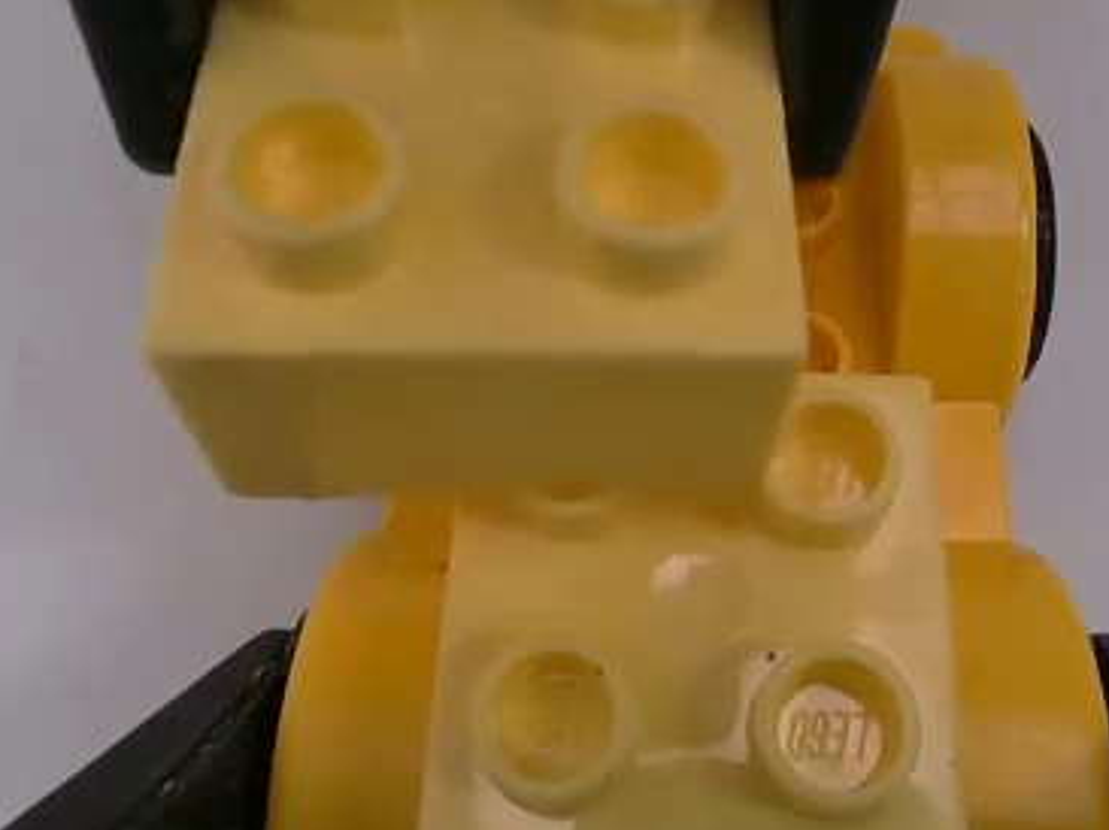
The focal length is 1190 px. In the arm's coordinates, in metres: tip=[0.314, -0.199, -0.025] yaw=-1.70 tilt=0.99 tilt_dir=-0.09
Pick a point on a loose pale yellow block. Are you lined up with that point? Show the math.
Loose pale yellow block: pixel (486, 325)
Going straight down, the gripper lands at: (680, 704)
Offset right in the picture: about -0.006 m
Offset up in the picture: about 0.009 m
Picture right, in the arm's axes = (cos(yaw), sin(yaw)) = (cos(-1.70), sin(-1.70)) = (-0.129, -0.992)
Picture up, in the arm's axes = (-sin(yaw), cos(yaw)) = (0.992, -0.129)
Move = offset right * picture right + offset up * picture up = -0.006 * (-0.129, -0.992) + 0.009 * (0.992, -0.129) = (0.010, 0.005) m
Target = tip + move = (0.314, -0.199) + (0.010, 0.005) = (0.324, -0.194) m
Distance to move = sqrt(0.010^2 + 0.005^2) = 0.011 m
Lined up (within 0.02 m)? 0.011 < 0.02, so yes
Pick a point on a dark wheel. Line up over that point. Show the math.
Dark wheel: pixel (1043, 262)
Going straight down, the gripper lands at: (680, 704)
Offset right in the picture: about 0.033 m
Offset up in the picture: about 0.035 m
Picture right, in the arm's axes = (cos(yaw), sin(yaw)) = (cos(-1.70), sin(-1.70)) = (-0.129, -0.992)
Picture up, in the arm's axes = (-sin(yaw), cos(yaw)) = (0.992, -0.129)
Move = offset right * picture right + offset up * picture up = 0.033 * (-0.129, -0.992) + 0.035 * (0.992, -0.129) = (0.030, -0.037) m
Target = tip + move = (0.314, -0.199) + (0.030, -0.037) = (0.344, -0.236) m
Distance to move = sqrt(0.030^2 + (-0.037)^2) = 0.048 m
Lined up already (within 0.02 m)? 0.048 >= 0.02, so no
